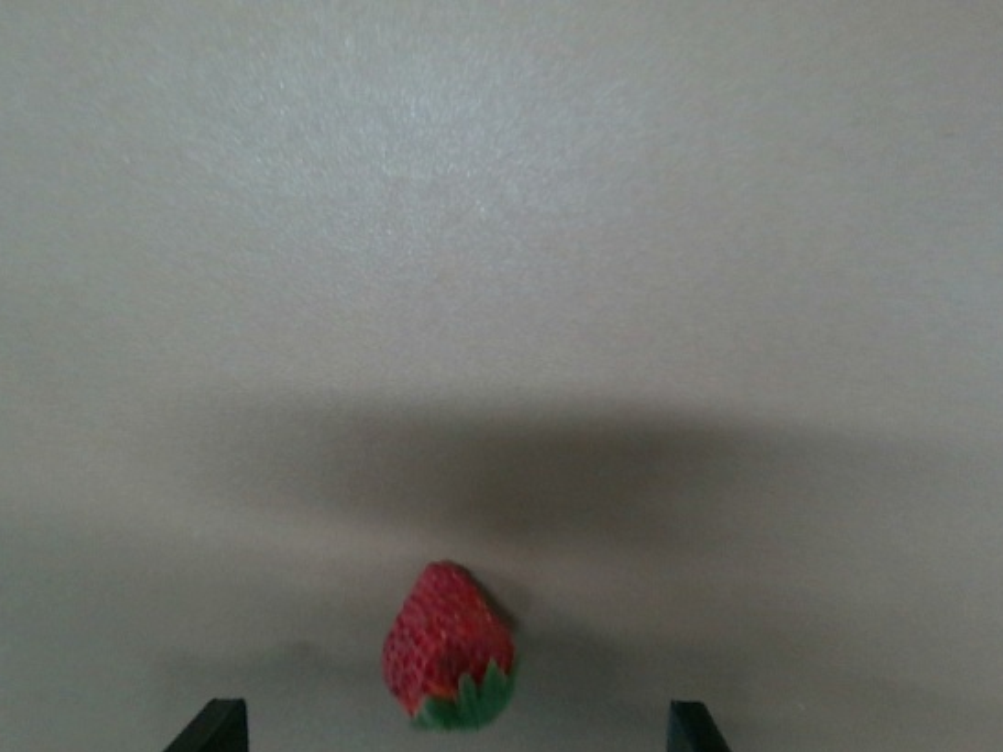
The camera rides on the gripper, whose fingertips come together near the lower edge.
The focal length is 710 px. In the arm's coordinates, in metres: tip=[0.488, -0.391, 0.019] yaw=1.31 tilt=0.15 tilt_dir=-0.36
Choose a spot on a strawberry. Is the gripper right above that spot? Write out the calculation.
Strawberry: at (448, 659)
Where the gripper would land: (459, 716)
Gap right in the picture ~ -0.002 m
Gap up in the picture ~ 0.015 m
Picture right, in the arm's axes = (cos(yaw), sin(yaw)) = (cos(1.31), sin(1.31)) = (0.258, 0.966)
Picture up, in the arm's axes = (-sin(yaw), cos(yaw)) = (-0.966, 0.258)
Move = gap right * picture right + gap up * picture up = -0.002 * (0.258, 0.966) + 0.015 * (-0.966, 0.258) = (-0.015, 0.002) m
New position = tip + move = (0.488, -0.391) + (-0.015, 0.002) = (0.473, -0.389) m
Length of the move = sqrt((-0.015)**2 + 0.002**2) = 0.015 m
Lined up (within 0.02 m)? 0.015 < 0.02, so yes
